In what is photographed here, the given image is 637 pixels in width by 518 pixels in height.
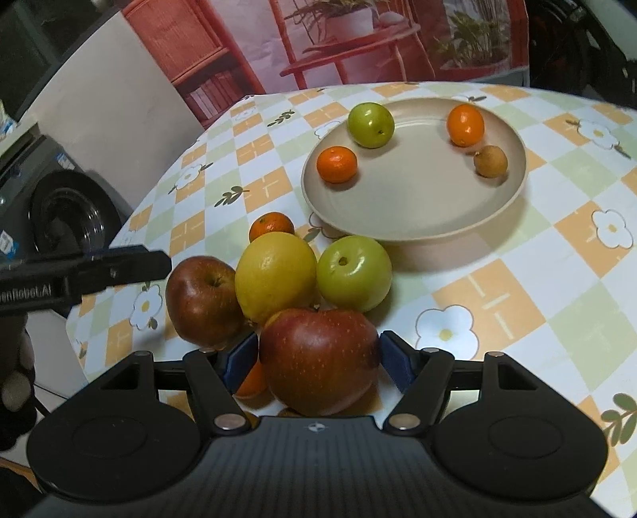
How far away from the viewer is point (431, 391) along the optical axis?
67 millimetres

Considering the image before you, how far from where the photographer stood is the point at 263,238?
19.3 cm

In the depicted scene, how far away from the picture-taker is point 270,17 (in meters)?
0.584

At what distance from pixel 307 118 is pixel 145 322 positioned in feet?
1.098

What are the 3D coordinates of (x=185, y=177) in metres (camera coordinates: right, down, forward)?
(-0.211, -0.139, 0.433)

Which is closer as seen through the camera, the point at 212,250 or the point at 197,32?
the point at 212,250

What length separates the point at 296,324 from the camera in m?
0.125

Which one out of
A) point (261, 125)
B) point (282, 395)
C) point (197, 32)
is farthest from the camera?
point (197, 32)

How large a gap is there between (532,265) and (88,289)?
26.6 centimetres

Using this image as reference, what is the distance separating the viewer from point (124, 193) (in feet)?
3.752

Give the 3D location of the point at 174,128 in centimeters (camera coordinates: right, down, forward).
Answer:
(-57.4, -54.4, 101.0)

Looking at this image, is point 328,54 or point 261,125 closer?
point 261,125

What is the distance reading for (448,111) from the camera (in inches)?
10.05

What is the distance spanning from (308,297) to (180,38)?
796 mm

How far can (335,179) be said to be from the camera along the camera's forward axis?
259mm

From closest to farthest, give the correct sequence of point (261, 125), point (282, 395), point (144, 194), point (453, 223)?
1. point (282, 395)
2. point (453, 223)
3. point (261, 125)
4. point (144, 194)

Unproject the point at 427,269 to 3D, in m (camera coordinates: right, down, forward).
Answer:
(0.075, 0.004, 0.192)

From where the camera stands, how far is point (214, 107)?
0.736m

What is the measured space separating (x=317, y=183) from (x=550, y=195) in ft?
0.672

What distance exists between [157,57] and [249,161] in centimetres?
57.7

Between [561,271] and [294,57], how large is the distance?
830 millimetres

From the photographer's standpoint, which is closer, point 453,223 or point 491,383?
point 491,383

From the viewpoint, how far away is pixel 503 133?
207mm
